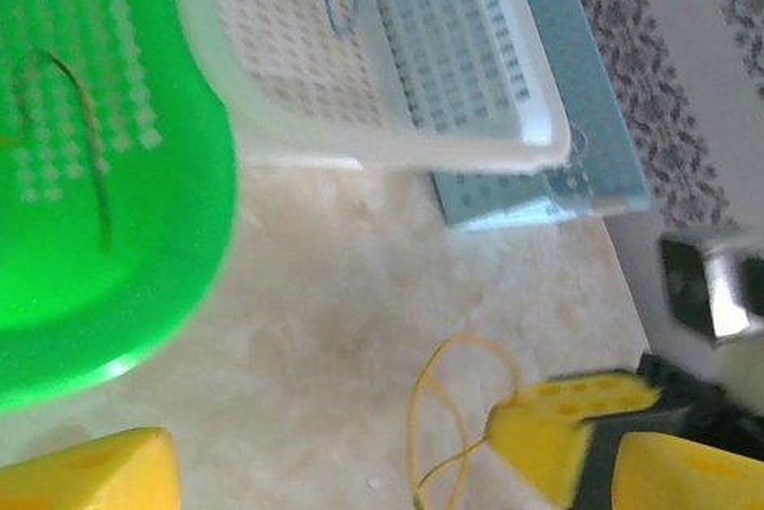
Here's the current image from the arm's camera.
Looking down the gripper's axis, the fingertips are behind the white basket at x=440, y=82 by 13.8 inches.
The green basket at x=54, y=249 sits 8.1 inches from the camera.
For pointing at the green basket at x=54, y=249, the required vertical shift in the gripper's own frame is down.
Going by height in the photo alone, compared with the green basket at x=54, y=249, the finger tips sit lower.
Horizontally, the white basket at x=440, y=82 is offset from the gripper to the right.
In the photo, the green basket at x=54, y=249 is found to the left of the gripper.
